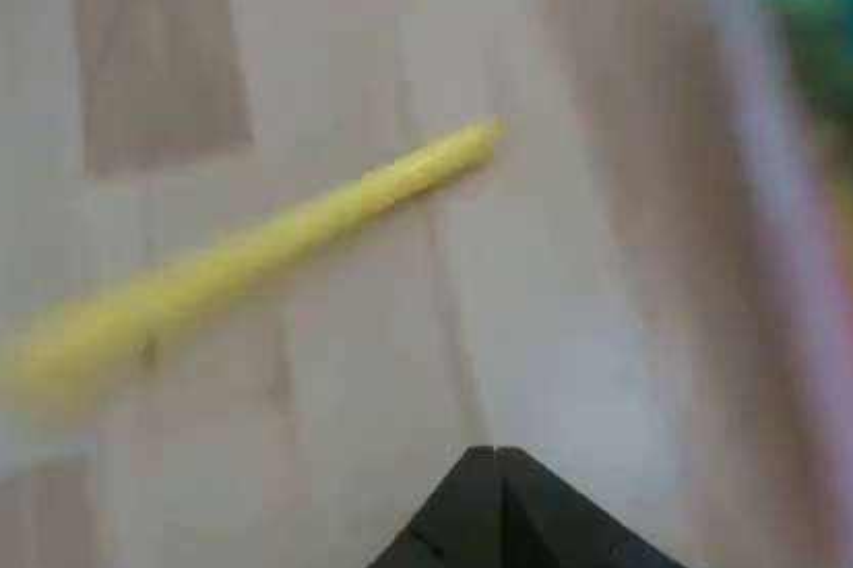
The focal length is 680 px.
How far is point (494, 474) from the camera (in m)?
0.094
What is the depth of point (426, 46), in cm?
18.4
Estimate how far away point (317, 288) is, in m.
0.169
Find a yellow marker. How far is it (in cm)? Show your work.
Location: (100, 329)
Edge pixels: (1, 384), (475, 124)
Apparent size = √((475 − 1)² + (384 − 124)²) = 541 px
Real size ≈ 13.6 cm
Depth = focal length × real size / apparent size = 680 × 13.6 / 541 = 17.1 cm
